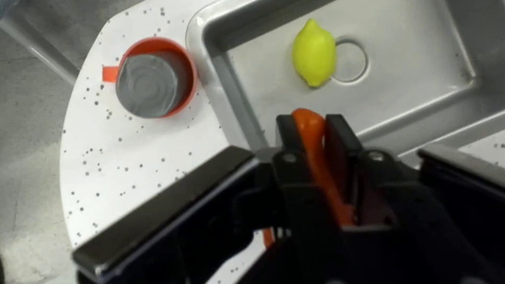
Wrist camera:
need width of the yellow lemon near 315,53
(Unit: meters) Just about 0.046 m.
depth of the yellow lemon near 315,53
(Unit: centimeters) 33.6 cm, roughly.
